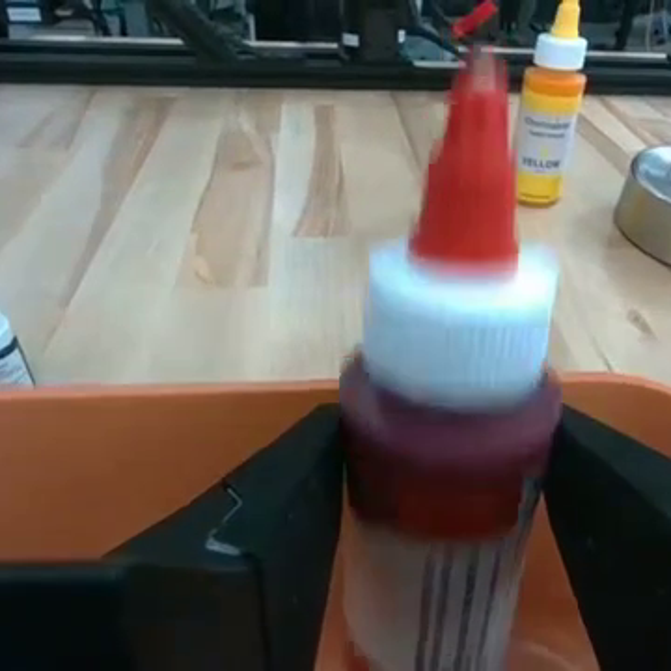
Operator: Would the fingers be to the left of the orange tray at (45, 476) in this picture? True or false?
Robot: False.
Operator: Imagine someone sliding the orange tray at (45, 476) over to the red-filled food coloring bottle at (451, 403). Right or left, in the image?
Robot: right
